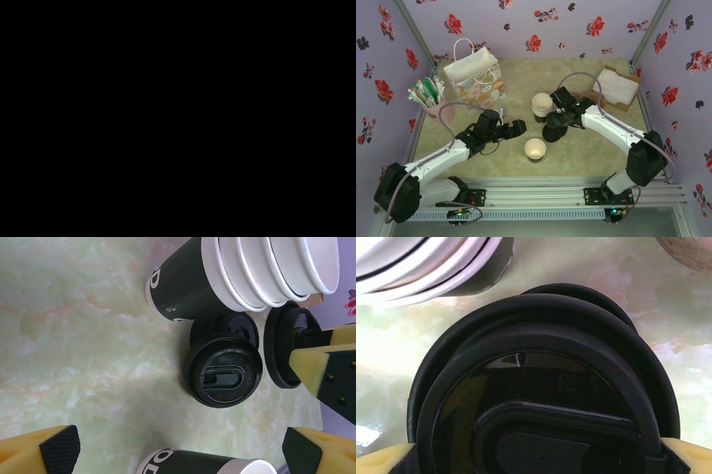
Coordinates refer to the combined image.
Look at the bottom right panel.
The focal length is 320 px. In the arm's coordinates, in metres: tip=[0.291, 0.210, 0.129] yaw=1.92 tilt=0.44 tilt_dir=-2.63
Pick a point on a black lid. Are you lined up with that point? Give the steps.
Black lid: pixel (536, 415)
Where the gripper would land: (536, 457)
Gap right in the picture: about 0.000 m
Gap up in the picture: about 0.015 m
Picture right, in the arm's axes = (cos(yaw), sin(yaw)) = (cos(1.92), sin(1.92)) = (-0.342, 0.940)
Picture up, in the arm's axes = (-sin(yaw), cos(yaw)) = (-0.940, -0.342)
Move = gap right * picture right + gap up * picture up = 0.000 * (-0.342, 0.940) + 0.015 * (-0.940, -0.342) = (-0.014, -0.005) m
Goal = tip + move = (0.291, 0.210) + (-0.014, -0.005) = (0.277, 0.205) m
Distance to move = sqrt((-0.014)^2 + (-0.005)^2) = 0.015 m
Lined up (within 0.02 m)? 0.015 < 0.02, so yes
